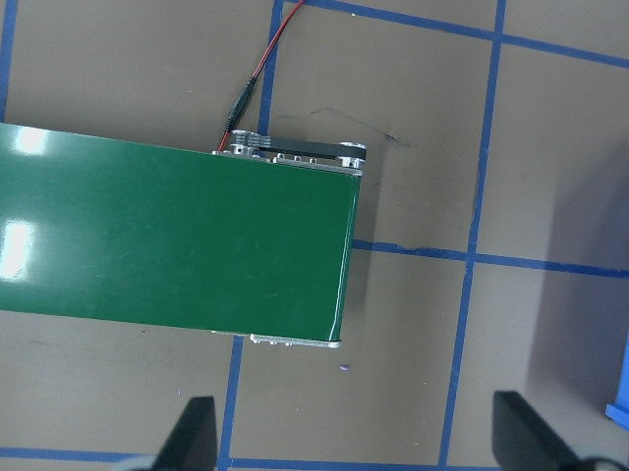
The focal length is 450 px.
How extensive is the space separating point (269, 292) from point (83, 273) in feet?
0.507

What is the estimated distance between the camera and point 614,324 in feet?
1.735

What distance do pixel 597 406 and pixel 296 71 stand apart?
513 millimetres

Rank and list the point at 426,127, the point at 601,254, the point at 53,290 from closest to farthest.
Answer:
the point at 53,290
the point at 426,127
the point at 601,254

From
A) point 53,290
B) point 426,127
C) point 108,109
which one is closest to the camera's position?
point 53,290

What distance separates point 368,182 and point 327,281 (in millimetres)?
127

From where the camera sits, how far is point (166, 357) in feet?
1.486

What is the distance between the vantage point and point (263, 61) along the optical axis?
1.473ft

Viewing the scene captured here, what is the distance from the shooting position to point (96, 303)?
1.236ft

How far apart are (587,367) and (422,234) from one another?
0.258 m

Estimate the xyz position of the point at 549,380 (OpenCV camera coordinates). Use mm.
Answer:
(265, 167, 520)

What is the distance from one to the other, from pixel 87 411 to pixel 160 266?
0.184 m

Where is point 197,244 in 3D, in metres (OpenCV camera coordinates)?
(-0.103, 0.008, 0.387)

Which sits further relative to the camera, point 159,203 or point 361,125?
point 361,125

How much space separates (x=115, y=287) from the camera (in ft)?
1.242

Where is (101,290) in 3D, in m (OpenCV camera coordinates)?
(-0.180, 0.047, 0.377)

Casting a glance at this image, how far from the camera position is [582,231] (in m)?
0.516

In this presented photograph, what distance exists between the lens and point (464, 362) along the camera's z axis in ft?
1.649

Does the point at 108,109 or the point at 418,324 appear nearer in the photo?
the point at 108,109

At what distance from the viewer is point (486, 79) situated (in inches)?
19.23

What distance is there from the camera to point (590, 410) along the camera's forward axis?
0.530 metres

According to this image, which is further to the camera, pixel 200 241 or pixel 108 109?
pixel 108 109

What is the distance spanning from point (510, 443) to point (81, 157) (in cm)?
36.7
